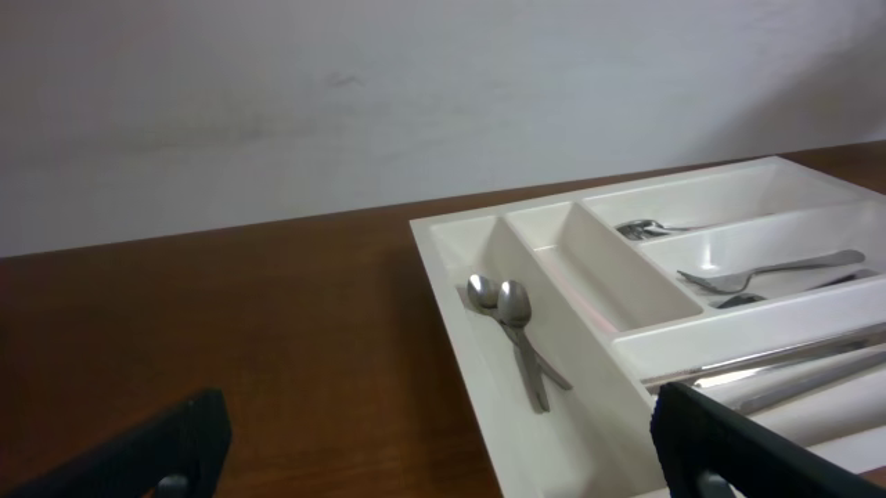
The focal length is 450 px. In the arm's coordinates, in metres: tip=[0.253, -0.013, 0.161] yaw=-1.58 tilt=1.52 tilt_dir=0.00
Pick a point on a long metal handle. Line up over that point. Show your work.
Long metal handle: at (856, 339)
Spot straight below the gripper: below the picture
Gap right in the picture ≈ 0.283 m
Gap up in the picture ≈ 0.184 m
Picture right, in the arm's axes = (cos(yaw), sin(yaw)) = (cos(-1.58), sin(-1.58)) = (-0.009, -1.000)
Picture up, in the arm's axes = (-sin(yaw), cos(yaw)) = (1.000, -0.009)
Move = gap right × picture right + gap up × picture up = 0.283 × (-0.009, -1.000) + 0.184 × (1.000, -0.009) = (0.181, -0.285) m
New position = tip + move = (0.253, -0.013) + (0.181, -0.285) = (0.434, -0.298) m
Length of the move = √(0.181² + (-0.285)²) = 0.338 m
Lined up before the move (within 0.02 m)? 0.338 ≥ 0.02, so no
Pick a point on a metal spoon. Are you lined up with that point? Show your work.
Metal spoon: at (481, 285)
Spot straight below the gripper: below the picture
Gap right in the picture ≈ 0.020 m
Gap up in the picture ≈ 0.268 m
Picture right, in the arm's axes = (cos(yaw), sin(yaw)) = (cos(-1.58), sin(-1.58)) = (-0.009, -1.000)
Picture up, in the arm's axes = (-sin(yaw), cos(yaw)) = (1.000, -0.009)
Move = gap right × picture right + gap up × picture up = 0.020 × (-0.009, -1.000) + 0.268 × (1.000, -0.009) = (0.268, -0.022) m
New position = tip + move = (0.253, -0.013) + (0.268, -0.022) = (0.521, -0.035) m
Length of the move = √(0.268² + (-0.022)²) = 0.269 m
Lined up (within 0.02 m)? 0.269 ≥ 0.02, so no
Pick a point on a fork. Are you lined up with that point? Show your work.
Fork: at (727, 284)
Spot straight below the gripper: below the picture
Gap right in the picture ≈ 0.236 m
Gap up in the picture ≈ 0.264 m
Picture right, in the arm's axes = (cos(yaw), sin(yaw)) = (cos(-1.58), sin(-1.58)) = (-0.009, -1.000)
Picture up, in the arm's axes = (-sin(yaw), cos(yaw)) = (1.000, -0.009)
Move = gap right × picture right + gap up × picture up = 0.236 × (-0.009, -1.000) + 0.264 × (1.000, -0.009) = (0.262, -0.238) m
New position = tip + move = (0.253, -0.013) + (0.262, -0.238) = (0.515, -0.251) m
Length of the move = √(0.262² + (-0.238)²) = 0.354 m
Lined up (within 0.02 m)? 0.354 ≥ 0.02, so no
